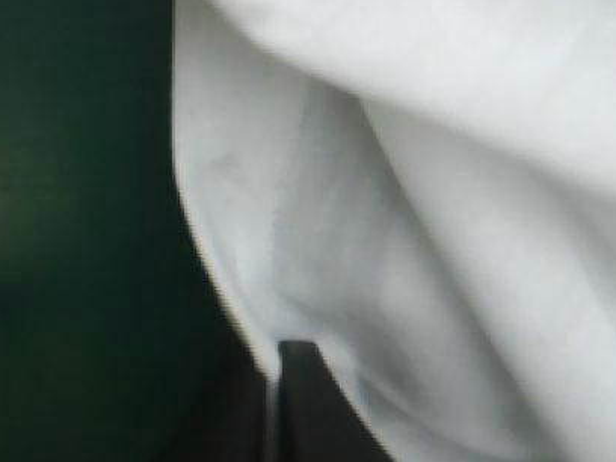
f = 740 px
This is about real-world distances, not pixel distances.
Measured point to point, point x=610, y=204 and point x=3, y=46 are 3.8 in apart.
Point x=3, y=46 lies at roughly 4.2 in from the camera.
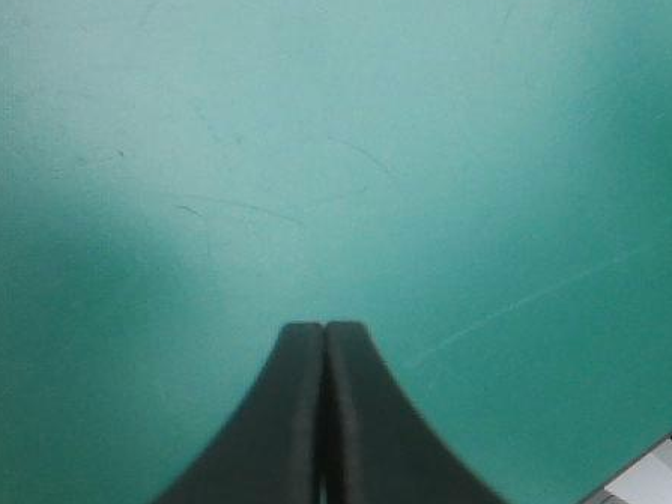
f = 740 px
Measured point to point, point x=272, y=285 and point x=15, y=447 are 4.2 in apart.
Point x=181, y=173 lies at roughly 11.1 in from the camera.
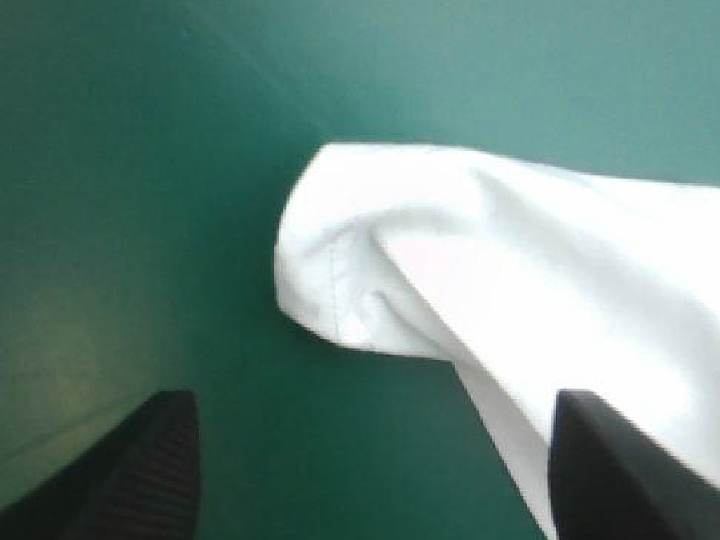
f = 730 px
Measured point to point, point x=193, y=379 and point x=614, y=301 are 4.0 in apart.
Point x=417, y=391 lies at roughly 6.9 in from the camera.
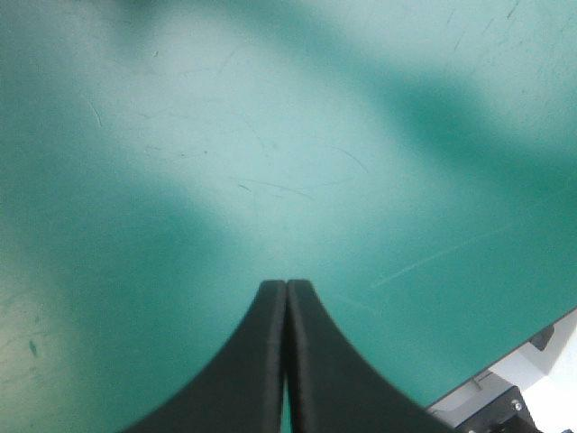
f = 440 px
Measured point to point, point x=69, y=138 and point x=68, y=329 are 4.4 in apart.
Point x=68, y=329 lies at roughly 10.3 in from the camera.
